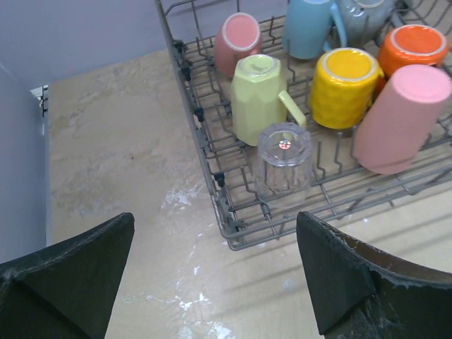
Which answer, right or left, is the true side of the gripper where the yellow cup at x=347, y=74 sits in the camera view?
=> Right.
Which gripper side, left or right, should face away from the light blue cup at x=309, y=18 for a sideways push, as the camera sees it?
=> Left.
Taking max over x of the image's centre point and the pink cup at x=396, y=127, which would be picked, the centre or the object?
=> The object.
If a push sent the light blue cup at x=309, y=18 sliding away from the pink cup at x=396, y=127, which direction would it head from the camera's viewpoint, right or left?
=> Left.
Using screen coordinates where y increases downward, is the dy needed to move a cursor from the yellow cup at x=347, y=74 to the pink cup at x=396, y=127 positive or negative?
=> Positive.
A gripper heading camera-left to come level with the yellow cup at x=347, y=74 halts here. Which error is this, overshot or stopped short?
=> Overshot.
